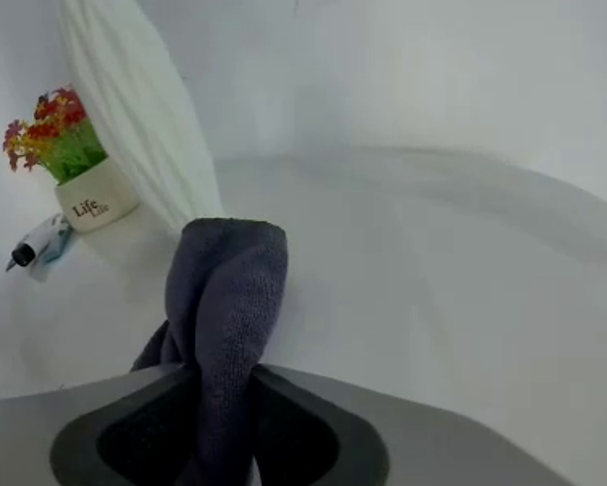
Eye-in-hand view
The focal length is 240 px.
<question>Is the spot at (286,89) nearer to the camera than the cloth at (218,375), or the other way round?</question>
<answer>The cloth at (218,375).</answer>
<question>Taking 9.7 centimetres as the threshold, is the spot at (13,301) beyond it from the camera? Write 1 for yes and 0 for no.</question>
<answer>1</answer>
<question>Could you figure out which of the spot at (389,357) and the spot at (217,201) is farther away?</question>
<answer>My answer is the spot at (217,201).</answer>
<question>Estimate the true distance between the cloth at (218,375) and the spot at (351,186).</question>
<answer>Roughly 18.6 centimetres.</answer>
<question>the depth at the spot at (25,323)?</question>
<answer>That's 13.6 centimetres.</answer>
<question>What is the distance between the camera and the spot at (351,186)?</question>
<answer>Around 22.3 centimetres.</answer>
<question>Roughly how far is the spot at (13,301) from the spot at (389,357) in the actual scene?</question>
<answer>About 40.0 centimetres apart.</answer>
